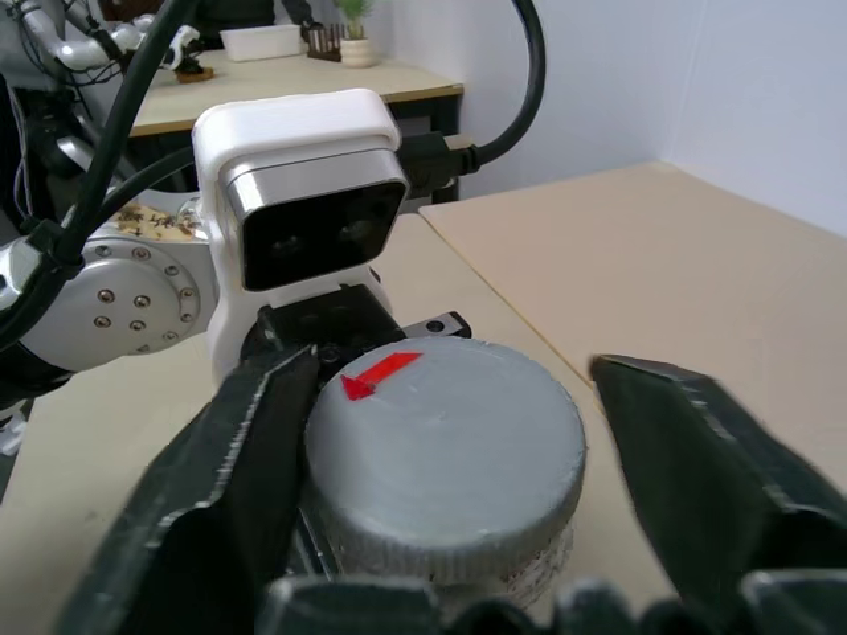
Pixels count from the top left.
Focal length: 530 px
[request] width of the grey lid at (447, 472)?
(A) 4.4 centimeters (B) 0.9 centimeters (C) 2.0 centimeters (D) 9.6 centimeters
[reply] (A) 4.4 centimeters
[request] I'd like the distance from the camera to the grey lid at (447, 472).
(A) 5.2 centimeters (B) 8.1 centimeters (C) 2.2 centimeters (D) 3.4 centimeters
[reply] (B) 8.1 centimeters
